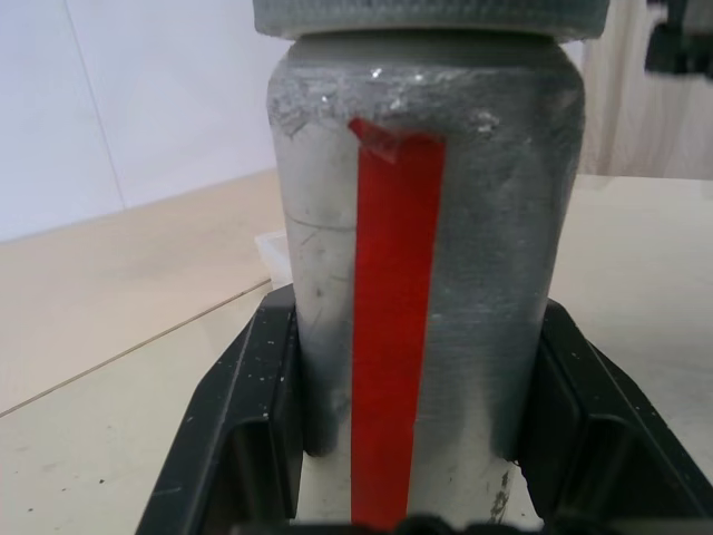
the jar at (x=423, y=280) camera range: 2.3 inches
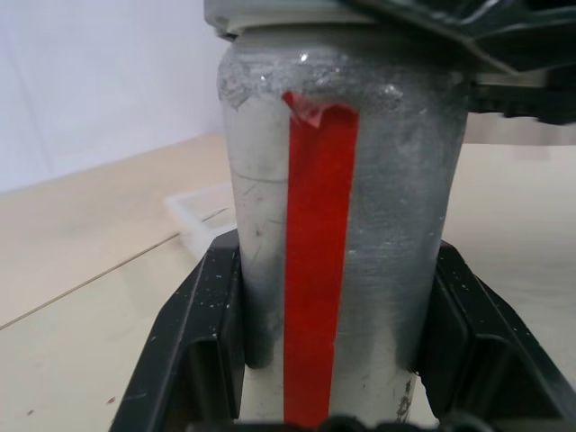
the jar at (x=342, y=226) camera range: 2.3 inches
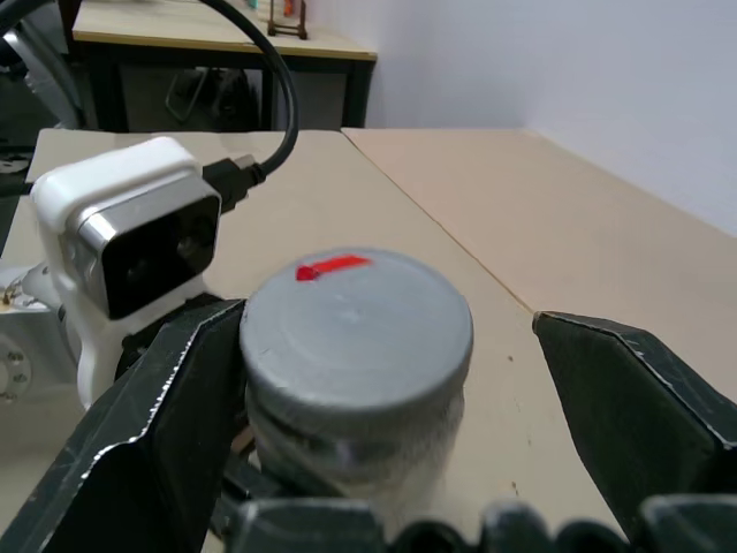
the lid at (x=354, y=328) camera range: 3.5 inches
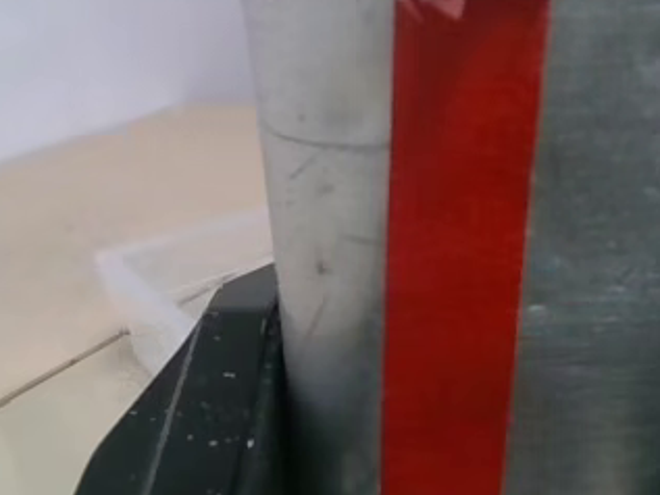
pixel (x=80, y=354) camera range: 13.2 inches
